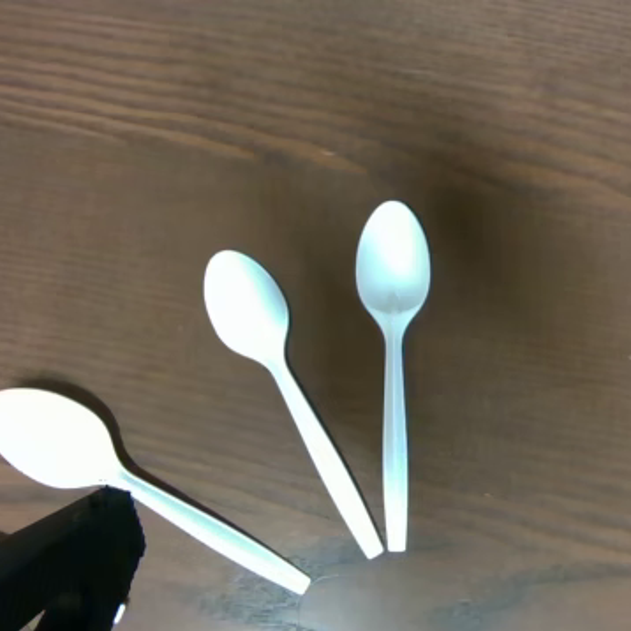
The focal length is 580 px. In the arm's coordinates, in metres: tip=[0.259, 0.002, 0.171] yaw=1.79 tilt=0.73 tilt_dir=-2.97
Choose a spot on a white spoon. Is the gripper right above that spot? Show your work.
White spoon: at (48, 432)
Spot straight below the gripper: (380, 495)
Gap right in the picture ≈ -0.155 m
Gap up in the picture ≈ 0.025 m
Picture right, in the arm's axes = (cos(yaw), sin(yaw)) = (cos(1.79), sin(1.79)) = (-0.217, 0.976)
Picture up, in the arm's axes = (-sin(yaw), cos(yaw)) = (-0.976, -0.217)
Move = gap right * picture right + gap up * picture up = -0.155 * (-0.217, 0.976) + 0.025 * (-0.976, -0.217) = (0.009, -0.157) m
Target = tip + move = (0.259, 0.002) + (0.009, -0.157) = (0.268, -0.155) m
Length of the move = sqrt(0.009^2 + (-0.157)^2) = 0.157 m
Lined up (within 0.02 m)? 0.157 >= 0.02, so no
